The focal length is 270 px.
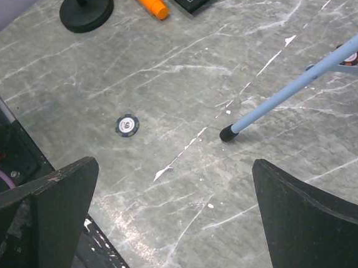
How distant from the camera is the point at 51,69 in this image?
1.720 ft

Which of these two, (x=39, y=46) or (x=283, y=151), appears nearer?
(x=283, y=151)

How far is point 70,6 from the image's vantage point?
55.3 centimetres

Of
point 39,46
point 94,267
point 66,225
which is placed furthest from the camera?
point 39,46

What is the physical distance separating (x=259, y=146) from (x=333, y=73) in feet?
0.538

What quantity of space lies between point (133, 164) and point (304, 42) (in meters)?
0.337

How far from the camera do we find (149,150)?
0.419 m

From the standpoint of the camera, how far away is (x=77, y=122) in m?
0.467

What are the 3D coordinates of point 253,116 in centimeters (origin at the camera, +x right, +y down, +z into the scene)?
(9.5, -2.3, 34.3)

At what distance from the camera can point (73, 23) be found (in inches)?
21.08

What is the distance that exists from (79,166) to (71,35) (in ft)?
1.645

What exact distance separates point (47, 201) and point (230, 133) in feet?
1.004

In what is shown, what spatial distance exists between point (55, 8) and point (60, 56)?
5.50 inches

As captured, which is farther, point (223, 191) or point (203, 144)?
point (203, 144)

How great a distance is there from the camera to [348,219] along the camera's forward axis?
0.215 feet

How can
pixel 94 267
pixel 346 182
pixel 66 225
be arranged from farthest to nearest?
pixel 94 267, pixel 346 182, pixel 66 225

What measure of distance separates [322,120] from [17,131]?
500 mm

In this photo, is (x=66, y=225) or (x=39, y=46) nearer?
(x=66, y=225)

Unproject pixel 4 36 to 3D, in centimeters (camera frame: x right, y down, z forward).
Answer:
(-38.0, -21.3, 58.9)

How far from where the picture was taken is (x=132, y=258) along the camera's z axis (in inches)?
14.45

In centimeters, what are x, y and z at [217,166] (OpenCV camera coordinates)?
(5.5, 4.6, 38.8)

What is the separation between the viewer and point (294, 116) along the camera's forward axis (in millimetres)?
391

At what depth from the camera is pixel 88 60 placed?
51.2 cm
